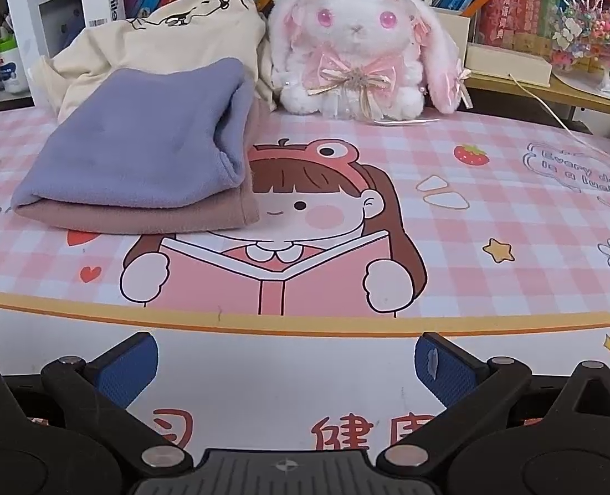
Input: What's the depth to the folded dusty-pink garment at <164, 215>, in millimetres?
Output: 278 mm, roughly.
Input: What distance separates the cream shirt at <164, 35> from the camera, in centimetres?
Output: I'd estimate 43.5 cm.
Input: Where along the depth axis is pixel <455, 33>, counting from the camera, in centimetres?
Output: 43.3 cm from the camera.
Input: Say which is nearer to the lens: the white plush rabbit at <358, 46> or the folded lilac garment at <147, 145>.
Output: The folded lilac garment is the nearer one.
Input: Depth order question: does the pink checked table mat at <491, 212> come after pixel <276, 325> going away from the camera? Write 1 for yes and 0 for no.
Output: 1
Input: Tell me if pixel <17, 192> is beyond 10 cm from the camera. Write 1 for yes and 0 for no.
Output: 1
